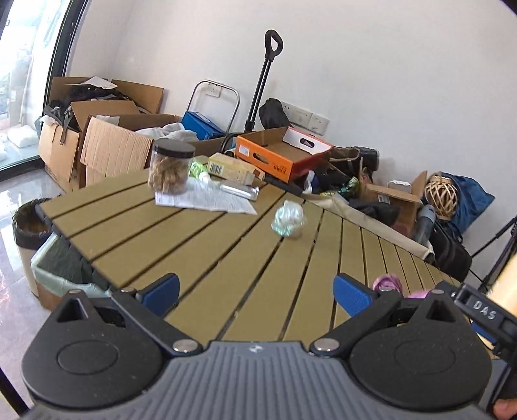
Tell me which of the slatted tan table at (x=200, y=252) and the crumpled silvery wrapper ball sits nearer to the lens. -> slatted tan table
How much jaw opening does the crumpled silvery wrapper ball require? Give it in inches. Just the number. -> 2.4
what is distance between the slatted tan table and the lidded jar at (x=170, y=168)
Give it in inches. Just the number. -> 7.7
